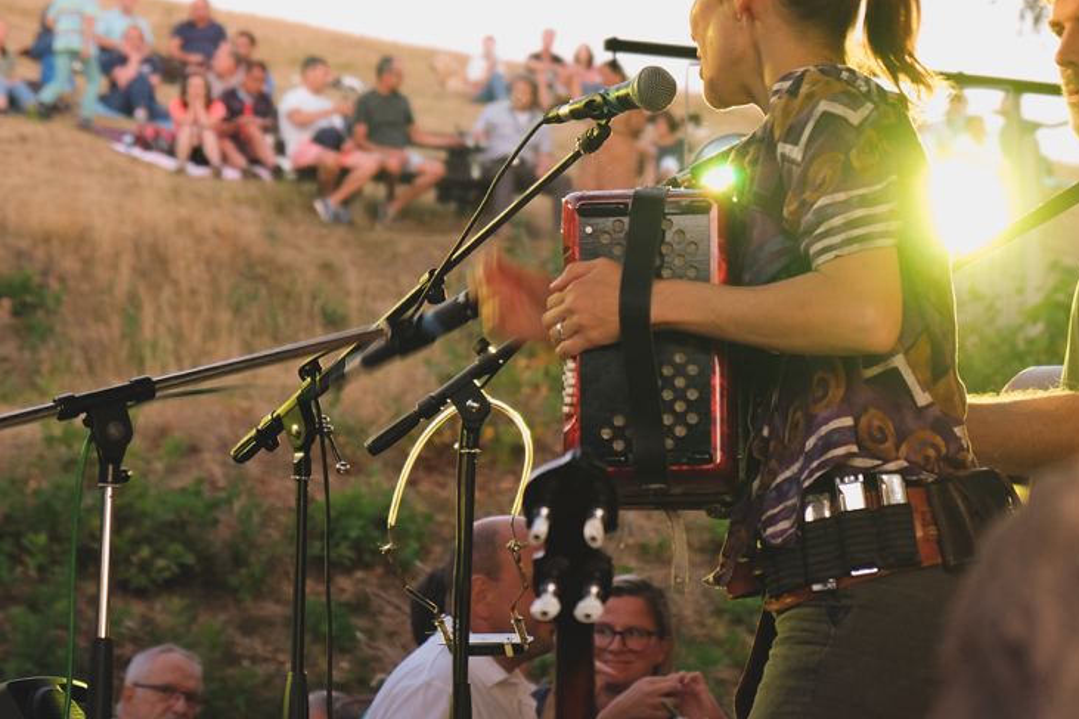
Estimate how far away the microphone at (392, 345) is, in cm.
492.4
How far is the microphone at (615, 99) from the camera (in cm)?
422.7
